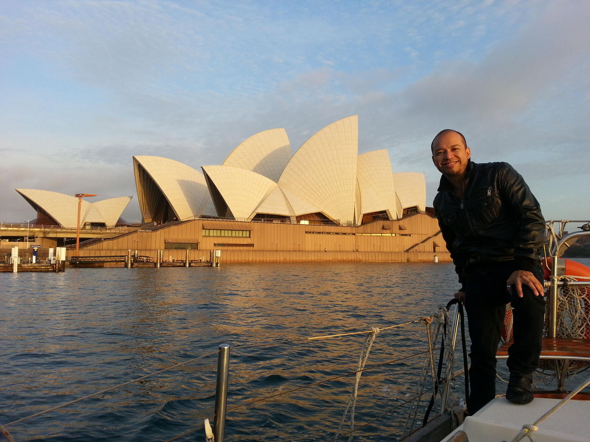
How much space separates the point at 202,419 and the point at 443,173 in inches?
149

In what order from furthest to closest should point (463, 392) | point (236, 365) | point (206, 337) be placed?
point (206, 337) → point (236, 365) → point (463, 392)

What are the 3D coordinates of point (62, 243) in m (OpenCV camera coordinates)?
(-23.26, 2.29, 40.78)

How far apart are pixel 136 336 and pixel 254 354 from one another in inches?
108

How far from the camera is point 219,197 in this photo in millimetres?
41281

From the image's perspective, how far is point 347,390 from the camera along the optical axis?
17.7ft

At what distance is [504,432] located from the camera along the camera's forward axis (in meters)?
1.51

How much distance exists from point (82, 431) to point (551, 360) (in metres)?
4.37

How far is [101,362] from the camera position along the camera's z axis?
6.41m

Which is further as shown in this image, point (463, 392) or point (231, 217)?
point (231, 217)

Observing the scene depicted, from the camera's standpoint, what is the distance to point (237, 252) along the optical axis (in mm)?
35688

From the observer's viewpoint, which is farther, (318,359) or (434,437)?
(318,359)

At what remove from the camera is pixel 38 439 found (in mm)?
4031

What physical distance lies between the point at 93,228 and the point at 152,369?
129 ft

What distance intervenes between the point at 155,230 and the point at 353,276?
1812 cm

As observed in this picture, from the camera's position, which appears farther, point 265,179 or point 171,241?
point 265,179

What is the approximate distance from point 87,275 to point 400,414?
2130cm

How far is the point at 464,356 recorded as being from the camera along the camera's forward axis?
235cm

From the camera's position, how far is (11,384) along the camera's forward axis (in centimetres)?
545

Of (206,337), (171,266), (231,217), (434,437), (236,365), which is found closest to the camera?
(434,437)

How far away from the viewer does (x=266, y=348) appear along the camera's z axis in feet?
24.4

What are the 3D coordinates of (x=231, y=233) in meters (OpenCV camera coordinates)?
(-5.67, 1.11, 36.31)

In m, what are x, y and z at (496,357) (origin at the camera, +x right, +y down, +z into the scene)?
(1.11, 0.75, 2.25)
